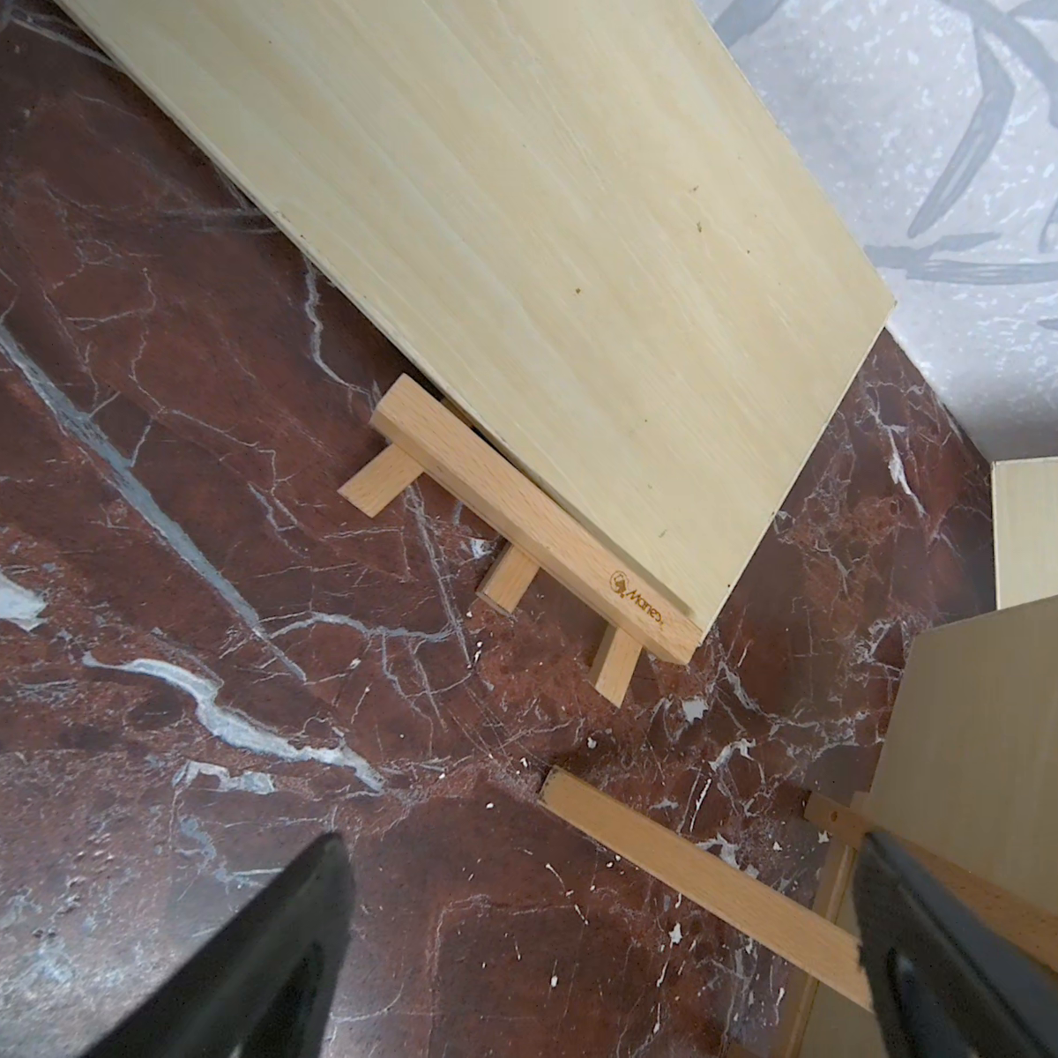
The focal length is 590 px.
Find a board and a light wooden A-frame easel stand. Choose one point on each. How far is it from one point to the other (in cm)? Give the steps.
Board: at (532, 170), depth ≈ 31.3 cm
Light wooden A-frame easel stand: at (438, 446), depth ≈ 26.4 cm
Difference across the image ≈ 14.7 cm
Depth difference = 31.3 - 26.4 = 4.9 cm
Straight-line distance = sqrt(difference across the image^2 + depth difference^2) = sqrt(14.7^2 + 4.9^2) = 15.5 cm
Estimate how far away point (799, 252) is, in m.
0.401
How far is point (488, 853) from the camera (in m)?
0.302
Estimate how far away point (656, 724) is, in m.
0.365
